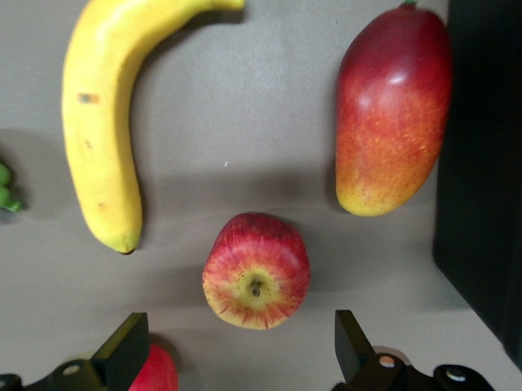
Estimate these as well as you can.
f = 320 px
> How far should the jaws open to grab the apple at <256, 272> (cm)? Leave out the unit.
6.2
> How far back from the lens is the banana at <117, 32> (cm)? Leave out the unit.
17.5
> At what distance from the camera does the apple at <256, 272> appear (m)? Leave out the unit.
0.183
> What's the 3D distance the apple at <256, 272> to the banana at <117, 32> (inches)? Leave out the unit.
6.2
